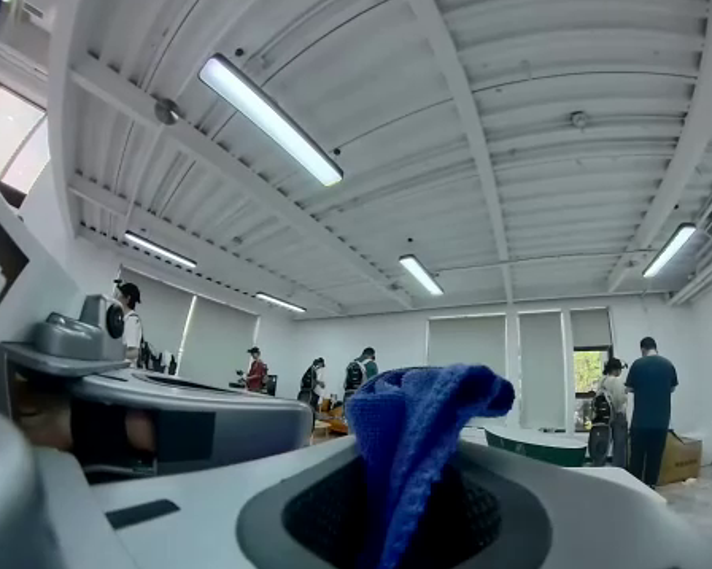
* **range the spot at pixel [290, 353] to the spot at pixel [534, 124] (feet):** 20.7
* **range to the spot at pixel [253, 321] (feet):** 18.7
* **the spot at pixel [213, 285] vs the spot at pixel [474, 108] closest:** spot at pixel [474, 108]
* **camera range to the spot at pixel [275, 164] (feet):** 7.1
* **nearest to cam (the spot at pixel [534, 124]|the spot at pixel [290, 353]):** spot at pixel [534, 124]
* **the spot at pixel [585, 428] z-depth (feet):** 7.8
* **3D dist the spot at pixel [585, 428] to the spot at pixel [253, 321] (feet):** 23.3
